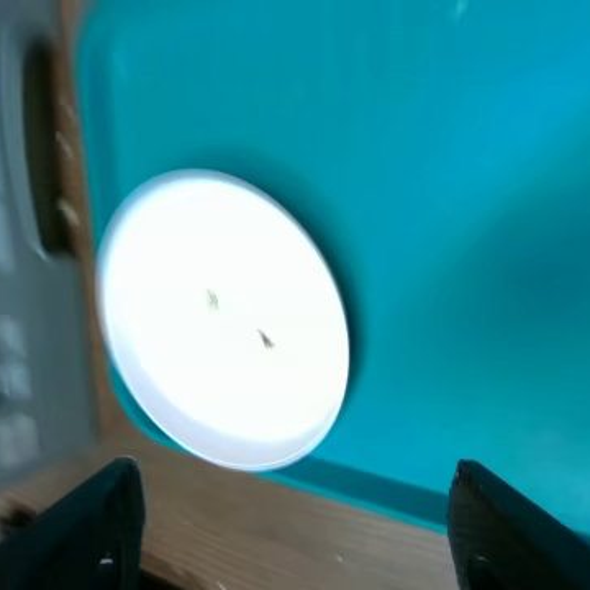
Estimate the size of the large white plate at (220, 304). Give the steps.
Physical size ≈ 19.1 cm
Edge pixels: (149, 182), (298, 458)
Size in pixels = √((298 - 149)² + (458 - 182)²) = 314 px
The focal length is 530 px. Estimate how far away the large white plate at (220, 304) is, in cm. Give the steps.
Distance from the camera = focal length × physical size / size in pixels = 530 × 19.1 / 314 = 32.2 cm
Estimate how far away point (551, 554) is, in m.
0.06
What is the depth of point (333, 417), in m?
0.30
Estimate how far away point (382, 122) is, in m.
0.27
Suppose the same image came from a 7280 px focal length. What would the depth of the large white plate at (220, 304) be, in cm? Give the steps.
Distance from the camera = focal length × physical size / size in pixels = 7280 × 19.1 / 314 = 442.8 cm
